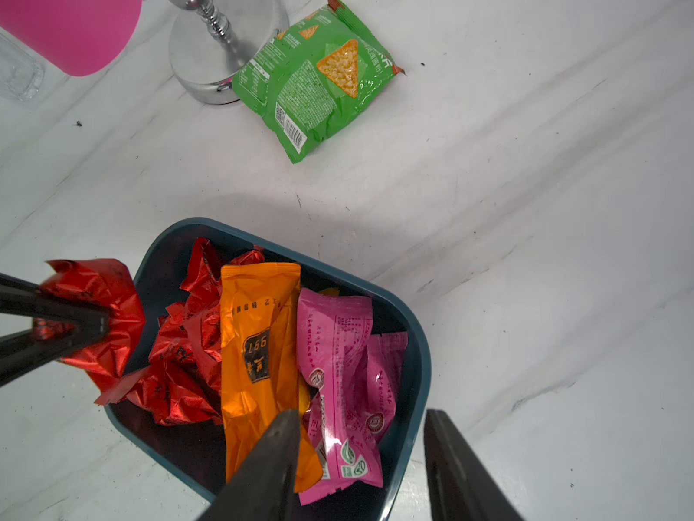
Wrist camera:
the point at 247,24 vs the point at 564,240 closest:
the point at 564,240
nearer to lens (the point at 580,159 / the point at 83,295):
the point at 83,295
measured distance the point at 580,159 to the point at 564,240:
66 mm
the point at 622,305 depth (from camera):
204 mm
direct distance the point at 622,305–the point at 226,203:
360 mm
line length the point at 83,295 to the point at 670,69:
446 mm
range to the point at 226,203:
317 mm
